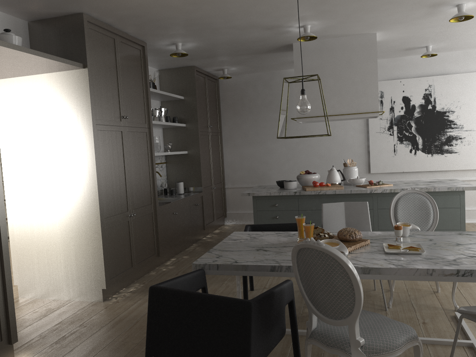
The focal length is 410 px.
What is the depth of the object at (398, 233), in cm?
259.2
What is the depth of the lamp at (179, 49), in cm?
441.7
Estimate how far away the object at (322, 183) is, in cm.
452.7
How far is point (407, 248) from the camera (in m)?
2.378
